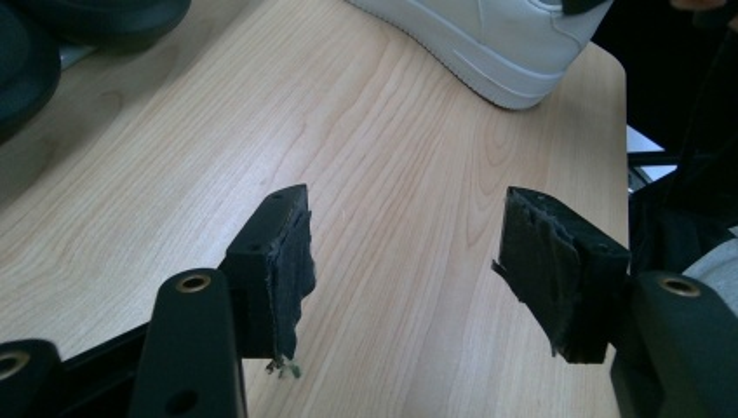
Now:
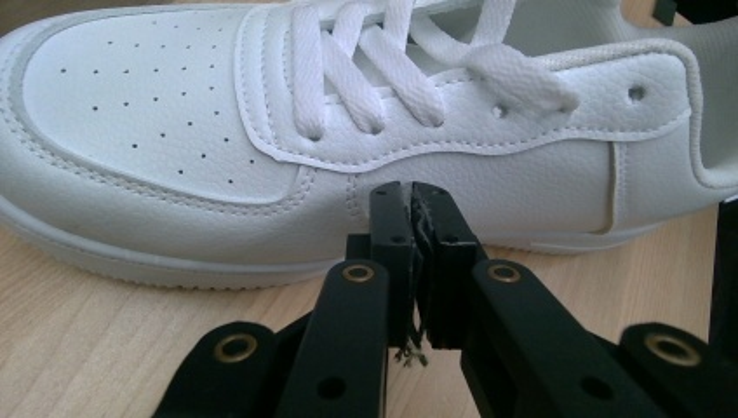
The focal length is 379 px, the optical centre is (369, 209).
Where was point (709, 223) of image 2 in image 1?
[622, 200]
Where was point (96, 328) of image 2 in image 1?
hidden
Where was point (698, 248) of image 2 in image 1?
[616, 219]
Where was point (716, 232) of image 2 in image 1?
[627, 206]
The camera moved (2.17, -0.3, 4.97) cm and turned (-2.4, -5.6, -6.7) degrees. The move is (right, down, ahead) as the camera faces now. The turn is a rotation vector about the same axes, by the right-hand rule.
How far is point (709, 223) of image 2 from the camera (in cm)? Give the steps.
Match in image 1: (622, 200)
Lens distortion: small
Corrected for the turn = (622, 200) rotated by (2.4, 5.6, 6.7) degrees = (680, 217)
Disparity in x = 680 − 709 = -29 px
Pixels from centre = 680 − 369 = 311 px
Depth = (focal length × move right − pixels from centre × move ahead) ÷ disparity = (379 × 2.17 − 311 × 4.97) ÷ (-29) = (822.43 − 1545.67) ÷ (-29) = -723.24 ÷ (-29) = 24.9 cm
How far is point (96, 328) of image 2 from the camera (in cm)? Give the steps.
Match in image 1: hidden, so can't triangulate
Depth by eye ≈ 12.5 cm
